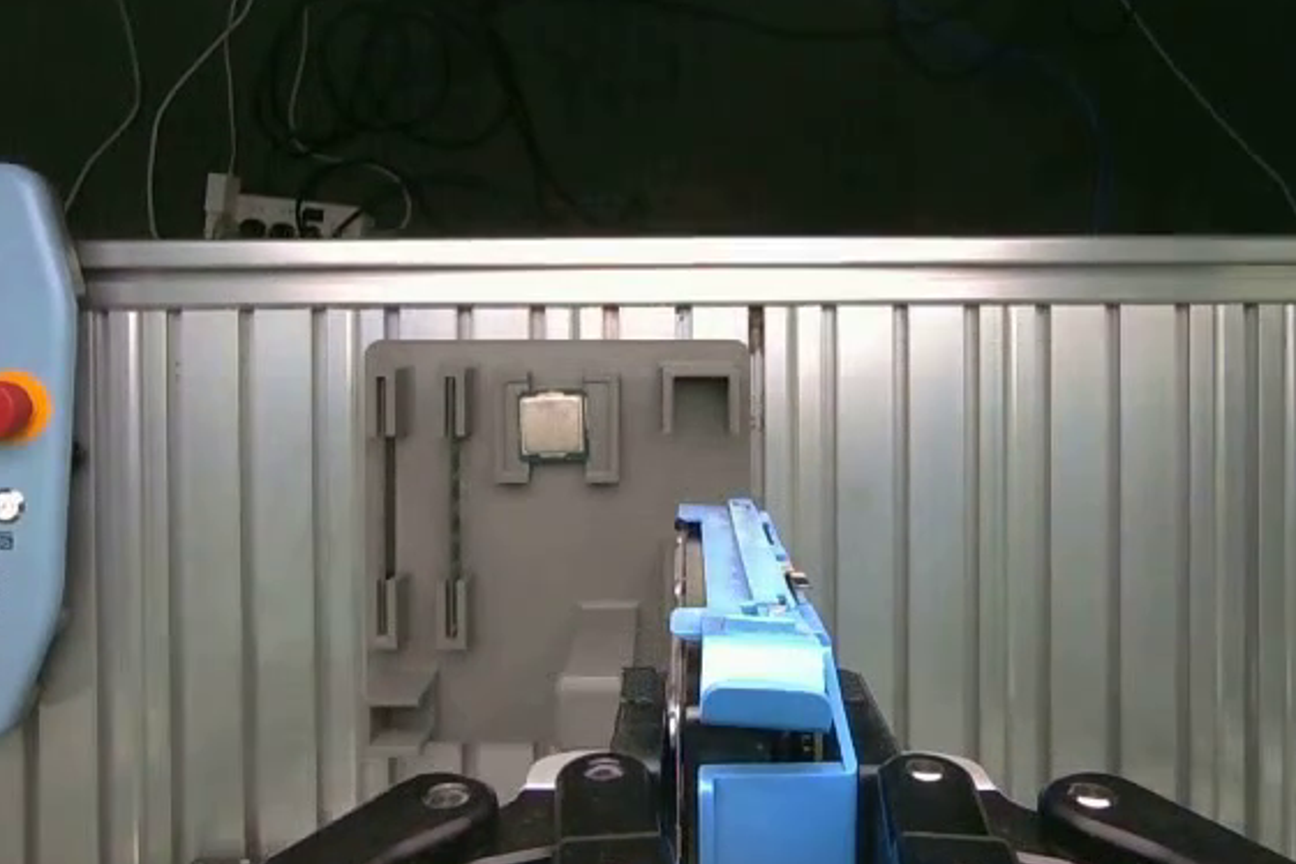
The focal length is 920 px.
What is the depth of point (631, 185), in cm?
133.3
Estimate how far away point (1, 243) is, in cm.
45.7
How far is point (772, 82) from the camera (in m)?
1.34
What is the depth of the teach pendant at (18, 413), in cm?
47.2
